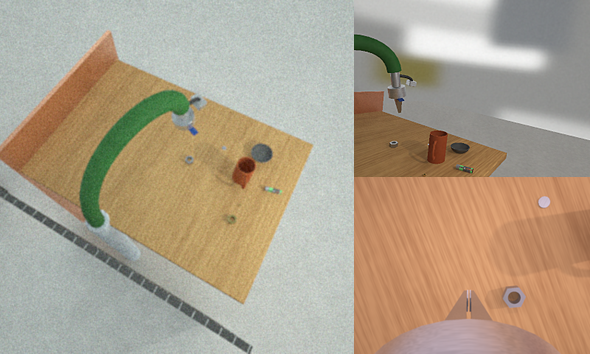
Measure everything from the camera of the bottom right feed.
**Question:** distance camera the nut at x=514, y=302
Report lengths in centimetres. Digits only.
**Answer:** 26.4

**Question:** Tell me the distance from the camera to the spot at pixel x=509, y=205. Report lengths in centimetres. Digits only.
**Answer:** 26.4

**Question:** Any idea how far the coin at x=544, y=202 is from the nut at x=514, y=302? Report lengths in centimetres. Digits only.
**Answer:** 17.1

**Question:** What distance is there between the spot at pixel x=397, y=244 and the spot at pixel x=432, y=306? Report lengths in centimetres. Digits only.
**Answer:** 12.9

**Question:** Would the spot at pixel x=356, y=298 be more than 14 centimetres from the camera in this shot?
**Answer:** yes

